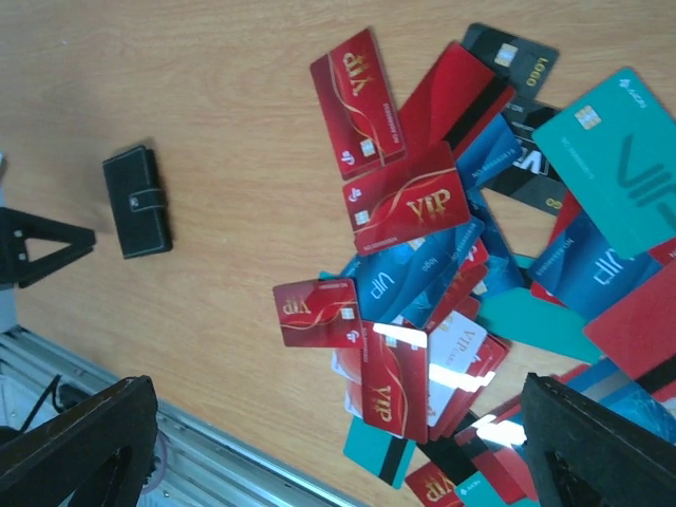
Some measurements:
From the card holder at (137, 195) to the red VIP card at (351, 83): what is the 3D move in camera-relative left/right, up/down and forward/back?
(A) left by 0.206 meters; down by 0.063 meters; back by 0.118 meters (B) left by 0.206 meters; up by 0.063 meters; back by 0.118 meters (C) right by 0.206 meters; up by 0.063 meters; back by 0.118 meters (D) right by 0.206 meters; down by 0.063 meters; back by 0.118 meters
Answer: C
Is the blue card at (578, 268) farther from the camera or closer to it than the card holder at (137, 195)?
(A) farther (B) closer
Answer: B
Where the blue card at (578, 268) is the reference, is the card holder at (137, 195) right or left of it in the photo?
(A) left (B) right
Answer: A
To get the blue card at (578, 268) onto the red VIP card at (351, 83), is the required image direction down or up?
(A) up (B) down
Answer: A
